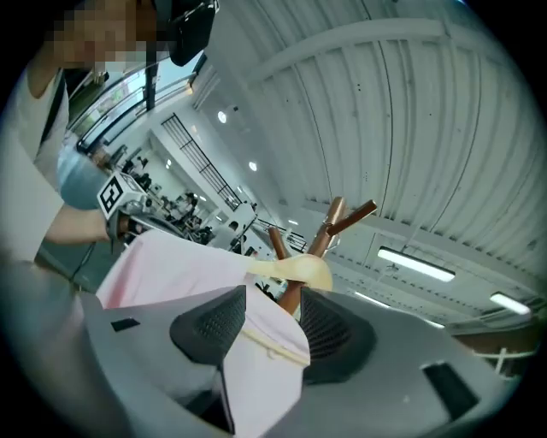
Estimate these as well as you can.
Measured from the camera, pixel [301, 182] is 2.00 m away.
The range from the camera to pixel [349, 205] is 1.74 m.
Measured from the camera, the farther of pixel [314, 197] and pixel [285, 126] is pixel [314, 197].
